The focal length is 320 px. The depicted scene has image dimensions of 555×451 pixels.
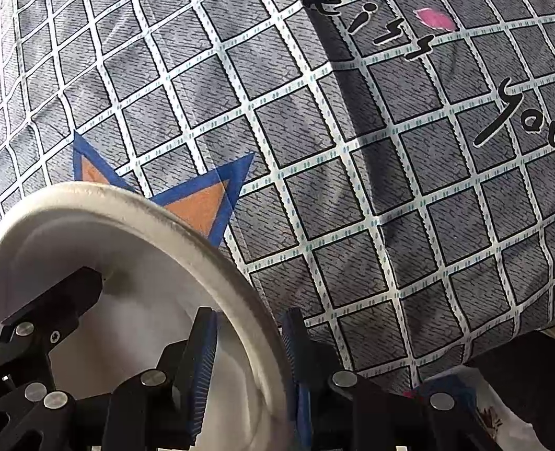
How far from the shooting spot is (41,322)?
85 millimetres

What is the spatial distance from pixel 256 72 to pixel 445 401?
0.203 m

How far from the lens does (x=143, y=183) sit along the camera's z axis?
21.4cm

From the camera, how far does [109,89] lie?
0.209 meters

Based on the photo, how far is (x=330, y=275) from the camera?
207 millimetres

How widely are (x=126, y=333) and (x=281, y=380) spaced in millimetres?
87

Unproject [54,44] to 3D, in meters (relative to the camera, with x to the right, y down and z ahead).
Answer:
(-0.198, -0.170, 0.208)

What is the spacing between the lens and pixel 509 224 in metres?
0.188

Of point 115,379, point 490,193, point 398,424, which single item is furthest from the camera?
point 490,193

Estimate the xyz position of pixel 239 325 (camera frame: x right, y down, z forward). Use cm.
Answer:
(-0.9, 2.4, 7.6)

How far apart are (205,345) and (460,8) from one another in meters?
0.271

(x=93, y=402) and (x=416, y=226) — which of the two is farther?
(x=416, y=226)

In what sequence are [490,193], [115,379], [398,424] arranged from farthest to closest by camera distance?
1. [490,193]
2. [115,379]
3. [398,424]

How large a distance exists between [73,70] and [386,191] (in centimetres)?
26.2

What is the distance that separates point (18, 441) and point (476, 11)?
32.5 centimetres

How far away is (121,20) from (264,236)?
21.0 centimetres

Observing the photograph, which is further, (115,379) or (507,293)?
(507,293)

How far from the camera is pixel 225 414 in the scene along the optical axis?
11.0cm

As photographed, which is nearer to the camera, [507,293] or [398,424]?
[398,424]

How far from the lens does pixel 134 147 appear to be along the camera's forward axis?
21.2cm

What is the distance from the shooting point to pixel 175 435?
0.194ft

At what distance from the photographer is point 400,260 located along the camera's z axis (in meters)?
0.202

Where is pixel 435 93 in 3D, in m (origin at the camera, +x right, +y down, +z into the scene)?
(0.109, -0.089, 0.187)
